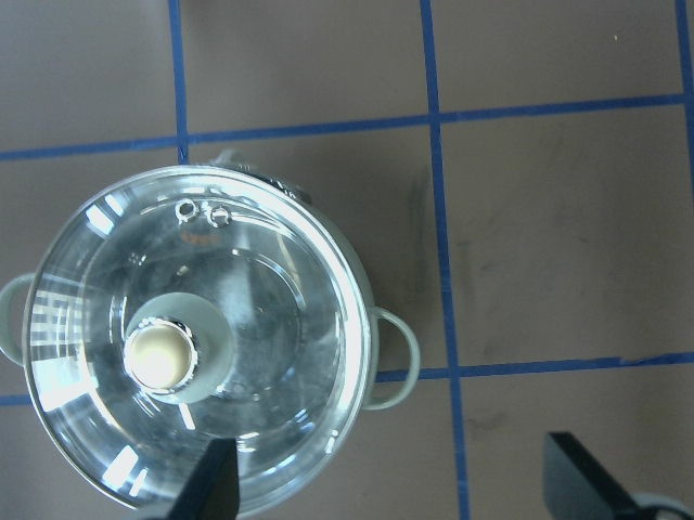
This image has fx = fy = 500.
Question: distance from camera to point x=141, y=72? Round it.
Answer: 49 centimetres

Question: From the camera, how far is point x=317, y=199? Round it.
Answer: 48 centimetres

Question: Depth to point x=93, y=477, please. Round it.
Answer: 34 centimetres

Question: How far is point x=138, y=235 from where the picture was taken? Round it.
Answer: 36 centimetres

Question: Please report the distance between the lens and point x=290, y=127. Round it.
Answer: 48 centimetres

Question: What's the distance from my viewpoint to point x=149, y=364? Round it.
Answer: 28 centimetres

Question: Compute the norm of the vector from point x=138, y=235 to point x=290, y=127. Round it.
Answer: 19 centimetres

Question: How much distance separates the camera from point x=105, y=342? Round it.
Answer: 37 centimetres

